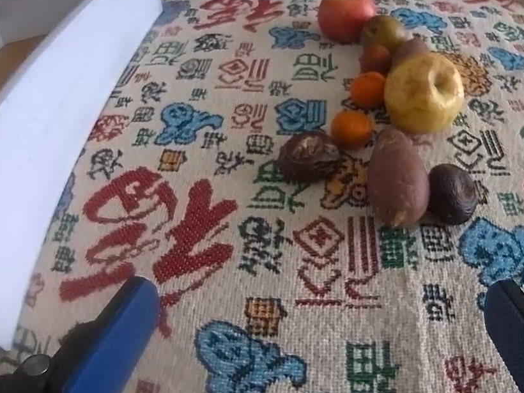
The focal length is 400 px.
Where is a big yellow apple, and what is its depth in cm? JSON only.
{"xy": [423, 93], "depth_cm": 27.5}
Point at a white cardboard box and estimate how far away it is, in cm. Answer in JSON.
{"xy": [5, 155], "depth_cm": 19.3}
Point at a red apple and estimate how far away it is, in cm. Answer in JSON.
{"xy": [347, 13], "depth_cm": 39.0}
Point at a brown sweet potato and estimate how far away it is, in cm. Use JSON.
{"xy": [398, 177], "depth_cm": 22.9}
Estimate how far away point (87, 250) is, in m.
0.230
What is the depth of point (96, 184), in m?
0.272
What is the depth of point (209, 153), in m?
0.297
